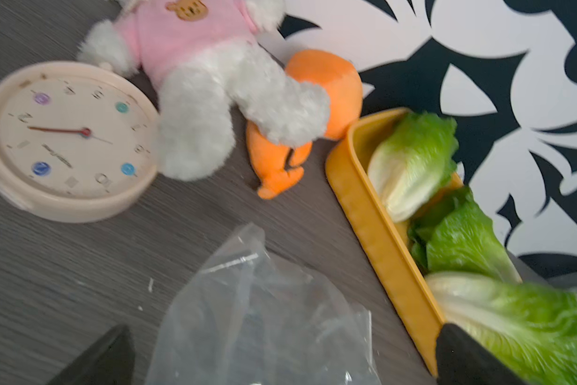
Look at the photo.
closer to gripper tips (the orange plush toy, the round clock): The round clock
